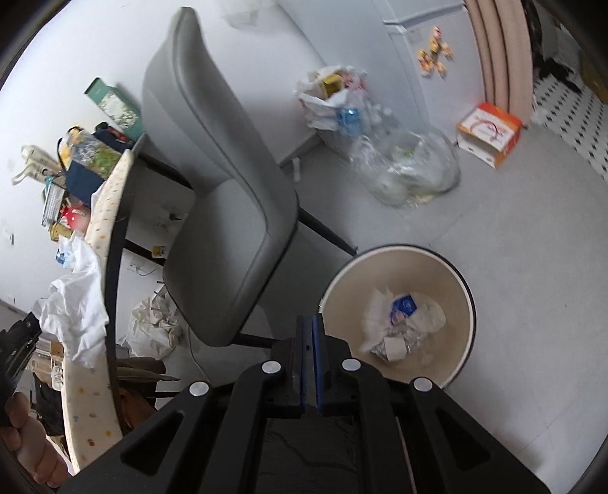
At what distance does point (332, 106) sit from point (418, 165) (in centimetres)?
34.5

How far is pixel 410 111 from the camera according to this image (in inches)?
25.45

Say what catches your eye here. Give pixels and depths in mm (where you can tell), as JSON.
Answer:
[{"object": "orange box", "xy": [490, 129]}, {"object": "round beige trash bin", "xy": [461, 281], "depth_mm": 260}, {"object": "grey chair", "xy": [228, 212], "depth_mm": 564}]

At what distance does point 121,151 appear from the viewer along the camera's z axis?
466 millimetres

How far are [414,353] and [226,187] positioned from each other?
0.652 metres

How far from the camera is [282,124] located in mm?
989

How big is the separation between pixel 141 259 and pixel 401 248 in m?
1.465

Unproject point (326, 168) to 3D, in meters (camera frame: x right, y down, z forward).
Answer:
(0.108, -0.443, 1.060)

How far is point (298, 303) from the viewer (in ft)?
2.893

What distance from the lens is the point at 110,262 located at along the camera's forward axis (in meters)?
0.244

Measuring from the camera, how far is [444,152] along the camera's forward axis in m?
0.513

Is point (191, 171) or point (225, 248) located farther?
point (191, 171)

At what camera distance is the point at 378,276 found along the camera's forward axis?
15.81 inches

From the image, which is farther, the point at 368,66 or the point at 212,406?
the point at 368,66

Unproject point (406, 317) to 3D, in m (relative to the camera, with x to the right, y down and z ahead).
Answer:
(0.224, 0.124, 0.469)

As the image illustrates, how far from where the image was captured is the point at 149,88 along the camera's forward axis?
40.3cm

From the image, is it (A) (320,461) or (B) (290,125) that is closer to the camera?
(A) (320,461)

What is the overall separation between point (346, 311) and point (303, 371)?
0.347m
